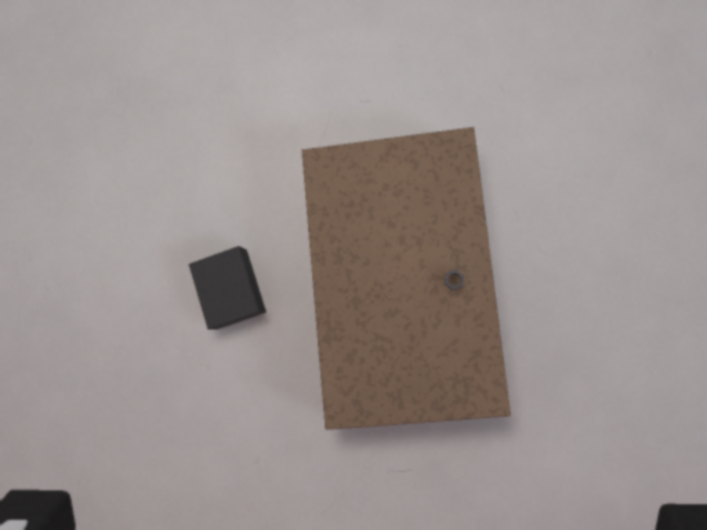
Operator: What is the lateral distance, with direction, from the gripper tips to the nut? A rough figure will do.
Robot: Right 5 centimetres
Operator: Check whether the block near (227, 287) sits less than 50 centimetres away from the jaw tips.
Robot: Yes
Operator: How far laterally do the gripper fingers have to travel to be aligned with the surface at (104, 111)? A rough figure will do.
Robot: Left 18 centimetres
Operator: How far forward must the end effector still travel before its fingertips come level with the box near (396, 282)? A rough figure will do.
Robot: About 21 centimetres
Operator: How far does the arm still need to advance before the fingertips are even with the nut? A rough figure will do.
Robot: About 20 centimetres
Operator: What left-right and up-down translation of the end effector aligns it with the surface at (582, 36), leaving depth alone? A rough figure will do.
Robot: Right 14 centimetres; up 11 centimetres
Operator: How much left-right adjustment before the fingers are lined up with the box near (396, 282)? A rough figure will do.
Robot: Right 2 centimetres
